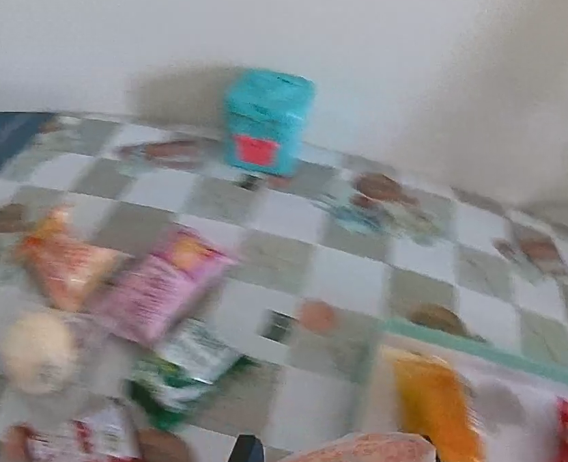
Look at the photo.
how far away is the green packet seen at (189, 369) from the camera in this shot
25.2cm
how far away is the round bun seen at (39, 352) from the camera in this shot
23.4cm
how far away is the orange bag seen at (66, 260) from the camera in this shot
29.2cm
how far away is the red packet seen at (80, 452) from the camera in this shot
20.4cm
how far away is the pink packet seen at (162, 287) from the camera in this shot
28.3cm
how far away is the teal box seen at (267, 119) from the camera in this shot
38.3cm
